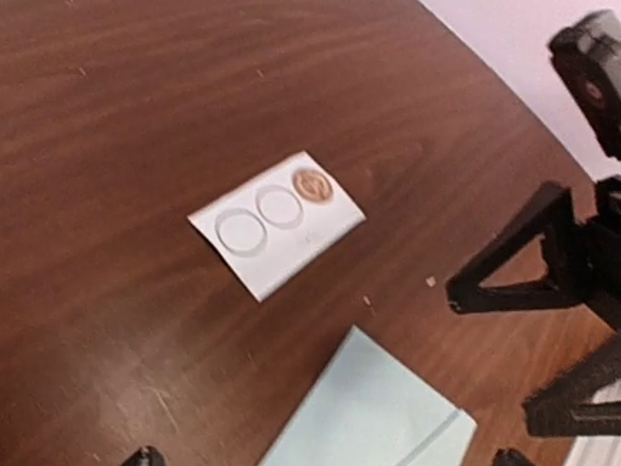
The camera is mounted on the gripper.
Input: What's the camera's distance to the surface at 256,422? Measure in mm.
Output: 247 mm
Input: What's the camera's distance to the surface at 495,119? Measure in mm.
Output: 524 mm
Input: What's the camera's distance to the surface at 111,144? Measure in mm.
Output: 302 mm
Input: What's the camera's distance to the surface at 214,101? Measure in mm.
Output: 359 mm
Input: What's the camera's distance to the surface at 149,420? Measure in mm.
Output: 226 mm
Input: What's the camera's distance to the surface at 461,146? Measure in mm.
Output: 462 mm
